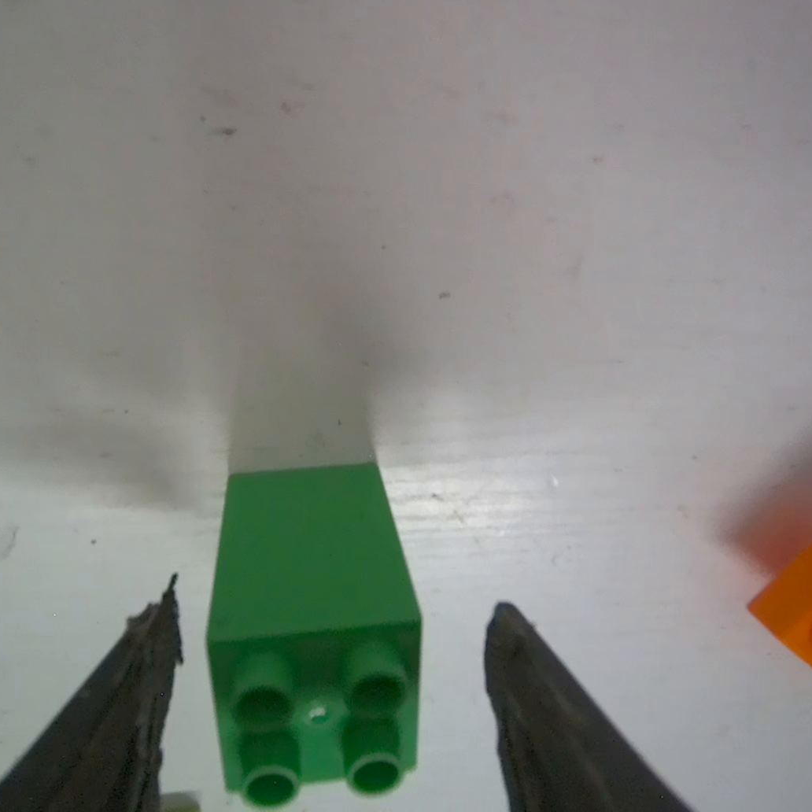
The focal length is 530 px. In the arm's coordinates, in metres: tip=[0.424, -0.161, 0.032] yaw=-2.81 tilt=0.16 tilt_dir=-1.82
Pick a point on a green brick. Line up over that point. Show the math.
Green brick: pixel (305, 555)
Where the gripper would land: (333, 632)
Offset right in the picture ≈ -0.005 m
Offset up in the picture ≈ 0.016 m
Picture right, in the arm's axes = (cos(yaw), sin(yaw)) = (cos(-2.81), sin(-2.81)) = (-0.946, -0.326)
Picture up, in the arm's axes = (-sin(yaw), cos(yaw)) = (0.326, -0.946)
Move = offset right × picture right + offset up × picture up = -0.005 × (-0.946, -0.326) + 0.016 × (0.326, -0.946) = (0.010, -0.014) m
New position = tip + move = (0.424, -0.161) + (0.010, -0.014) = (0.434, -0.175) m
Length of the move = √(0.010² + (-0.014)²) = 0.017 m
Lined up before the move (within 0.02 m)? 0.017 < 0.02, so yes
